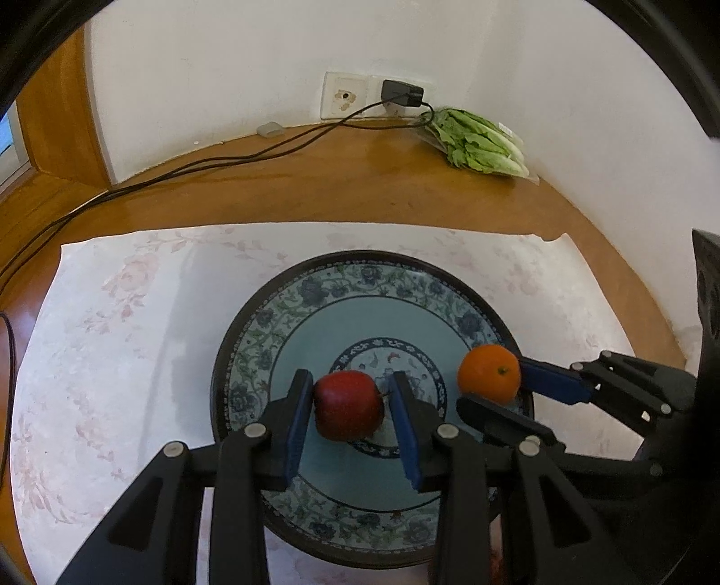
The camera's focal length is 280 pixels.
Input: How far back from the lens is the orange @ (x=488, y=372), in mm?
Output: about 123 mm
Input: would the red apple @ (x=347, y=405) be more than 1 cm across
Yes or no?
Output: yes
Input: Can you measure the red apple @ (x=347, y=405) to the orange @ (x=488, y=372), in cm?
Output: about 7.3 cm
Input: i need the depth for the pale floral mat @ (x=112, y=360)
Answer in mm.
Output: about 122 mm
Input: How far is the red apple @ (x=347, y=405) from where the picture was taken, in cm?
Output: about 10.4 cm
